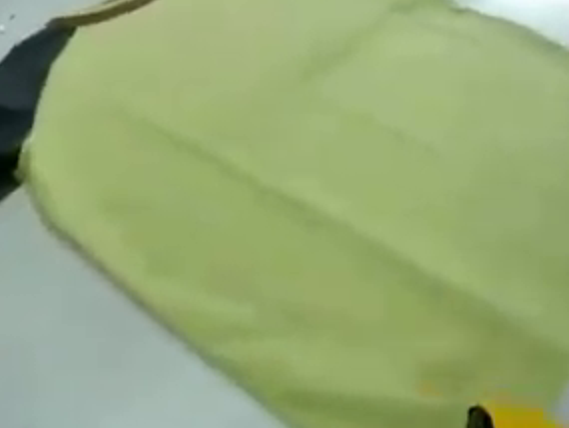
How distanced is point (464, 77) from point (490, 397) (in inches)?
7.65

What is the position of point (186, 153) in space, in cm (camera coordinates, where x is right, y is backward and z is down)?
(-4.5, -19.2, -2.8)

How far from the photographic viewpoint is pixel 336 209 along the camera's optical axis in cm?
17.0

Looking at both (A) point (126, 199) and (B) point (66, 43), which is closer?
(A) point (126, 199)

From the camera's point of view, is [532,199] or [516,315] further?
[532,199]

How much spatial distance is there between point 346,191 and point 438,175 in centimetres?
4.5

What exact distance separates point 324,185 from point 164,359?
0.10m

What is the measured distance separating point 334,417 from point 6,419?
11.1cm

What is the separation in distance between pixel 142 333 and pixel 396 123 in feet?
0.51

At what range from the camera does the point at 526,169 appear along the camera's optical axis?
189 mm

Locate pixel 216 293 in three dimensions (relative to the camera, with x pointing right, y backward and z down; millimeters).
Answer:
(-23, -145, 27)

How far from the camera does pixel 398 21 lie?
0.29 meters

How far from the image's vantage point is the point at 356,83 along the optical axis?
0.762 feet

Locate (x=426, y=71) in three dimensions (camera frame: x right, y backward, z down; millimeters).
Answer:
(90, -245, -88)

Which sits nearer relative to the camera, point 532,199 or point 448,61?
point 532,199

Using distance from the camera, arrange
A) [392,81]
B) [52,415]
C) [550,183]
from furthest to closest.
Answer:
[392,81], [550,183], [52,415]

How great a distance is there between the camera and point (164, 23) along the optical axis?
0.30m

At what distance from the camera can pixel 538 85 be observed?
243 mm

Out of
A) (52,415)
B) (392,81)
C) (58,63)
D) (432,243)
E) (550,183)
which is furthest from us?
(58,63)

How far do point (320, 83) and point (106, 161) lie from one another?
0.12m

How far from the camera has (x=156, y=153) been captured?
19.2cm

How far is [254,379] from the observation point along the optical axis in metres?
0.12

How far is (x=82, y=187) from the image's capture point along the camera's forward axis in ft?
0.58
